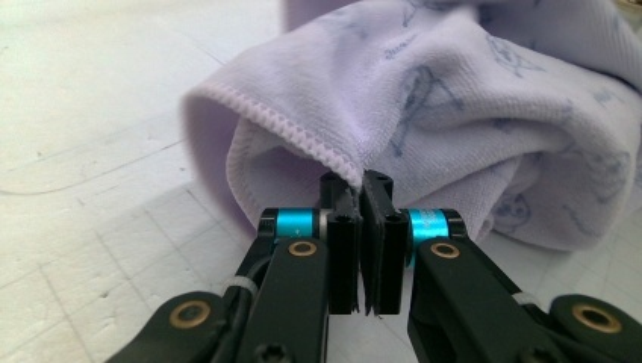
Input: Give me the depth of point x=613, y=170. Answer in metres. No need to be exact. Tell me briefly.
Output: Point x=613, y=170 lies at roughly 0.11 metres from the camera.
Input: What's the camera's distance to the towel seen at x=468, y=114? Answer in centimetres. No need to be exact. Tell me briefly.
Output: From the lens, the towel seen at x=468, y=114 is about 10 centimetres away.
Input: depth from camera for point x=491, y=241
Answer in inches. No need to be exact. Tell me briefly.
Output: The range from the camera to point x=491, y=241 is 6 inches.
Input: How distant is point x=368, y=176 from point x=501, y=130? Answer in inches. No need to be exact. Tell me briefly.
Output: The real-world distance between point x=501, y=130 and point x=368, y=176 is approximately 2 inches.
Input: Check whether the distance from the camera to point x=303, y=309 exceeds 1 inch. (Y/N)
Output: Y
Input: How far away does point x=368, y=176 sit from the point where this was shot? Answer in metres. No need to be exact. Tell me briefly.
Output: The camera is separated from point x=368, y=176 by 0.10 metres.
